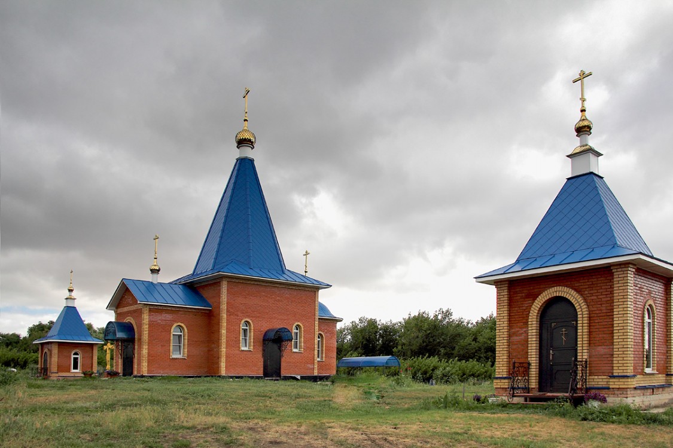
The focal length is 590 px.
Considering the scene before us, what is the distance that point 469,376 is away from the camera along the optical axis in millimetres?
27094

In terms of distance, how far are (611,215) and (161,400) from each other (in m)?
10.5

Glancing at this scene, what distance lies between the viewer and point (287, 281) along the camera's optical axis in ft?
77.1

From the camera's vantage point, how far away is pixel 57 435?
7945mm

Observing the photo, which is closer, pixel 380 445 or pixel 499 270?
pixel 380 445

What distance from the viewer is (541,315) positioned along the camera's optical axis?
1295 cm

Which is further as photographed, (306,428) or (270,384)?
(270,384)

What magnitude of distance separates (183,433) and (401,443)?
3.17 metres

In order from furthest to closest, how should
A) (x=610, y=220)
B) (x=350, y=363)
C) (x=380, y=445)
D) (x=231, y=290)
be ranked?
(x=350, y=363), (x=231, y=290), (x=610, y=220), (x=380, y=445)

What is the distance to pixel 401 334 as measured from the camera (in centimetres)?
3988

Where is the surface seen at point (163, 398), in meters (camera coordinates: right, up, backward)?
(-3.74, -3.76, -12.68)

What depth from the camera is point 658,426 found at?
9531 millimetres

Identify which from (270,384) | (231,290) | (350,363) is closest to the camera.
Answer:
(270,384)

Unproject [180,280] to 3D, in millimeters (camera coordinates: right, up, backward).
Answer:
(-6452, -2336, -24328)

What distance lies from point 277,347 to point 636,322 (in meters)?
14.6

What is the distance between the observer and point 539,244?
1365 cm

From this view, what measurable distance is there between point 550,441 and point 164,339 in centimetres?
1623

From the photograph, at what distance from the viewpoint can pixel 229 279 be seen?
72.6 ft

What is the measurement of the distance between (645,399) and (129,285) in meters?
17.3

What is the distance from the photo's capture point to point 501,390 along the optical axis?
1319 centimetres

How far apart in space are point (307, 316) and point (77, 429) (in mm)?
16321

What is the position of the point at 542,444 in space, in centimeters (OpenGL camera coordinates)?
(281, -300, -802)

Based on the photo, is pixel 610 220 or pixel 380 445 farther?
pixel 610 220
